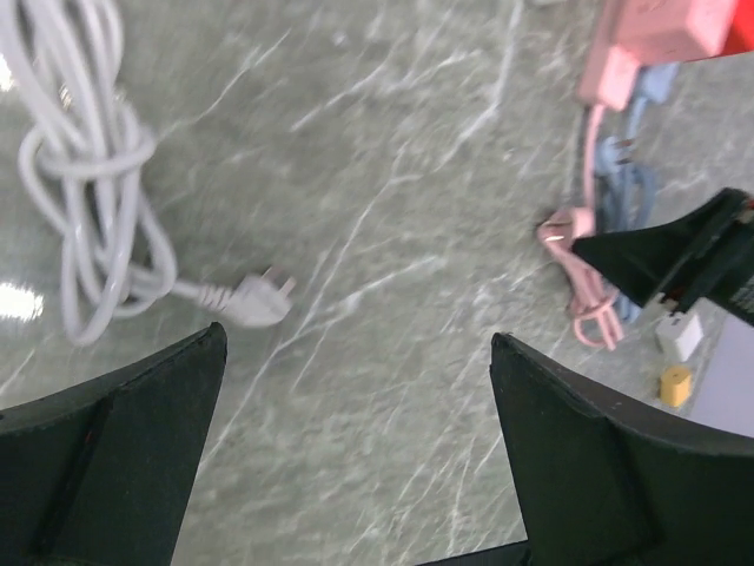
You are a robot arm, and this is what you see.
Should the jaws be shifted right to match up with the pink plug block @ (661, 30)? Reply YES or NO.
YES
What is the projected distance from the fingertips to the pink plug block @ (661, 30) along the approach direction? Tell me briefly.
Still 307 millimetres.
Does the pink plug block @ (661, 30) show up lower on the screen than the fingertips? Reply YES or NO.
NO.
